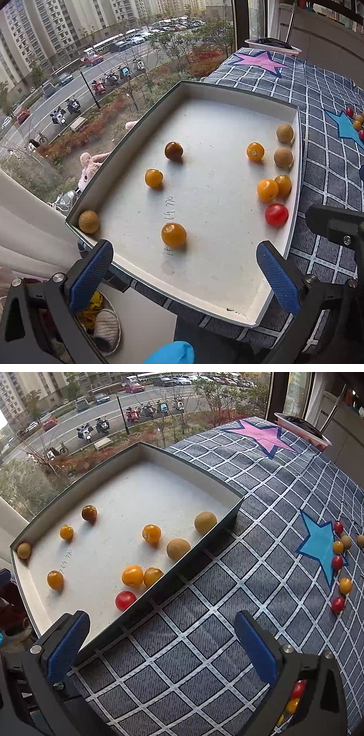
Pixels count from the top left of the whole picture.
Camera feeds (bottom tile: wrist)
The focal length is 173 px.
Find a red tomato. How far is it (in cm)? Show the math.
Location: (125, 600)
Edge pixels: (116, 607), (132, 592)
Size in pixels = √((132 − 116)² + (607 − 592)²) = 22 px
Actual size ≈ 2.2 cm
Depth = focal length × actual size ÷ size in pixels = 173 × 2.2 ÷ 22 = 17.3 cm
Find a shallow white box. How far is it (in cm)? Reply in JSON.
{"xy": [98, 624], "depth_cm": 17.5}
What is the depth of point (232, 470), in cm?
24.8
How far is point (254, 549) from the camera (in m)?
0.190
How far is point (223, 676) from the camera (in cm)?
14.3
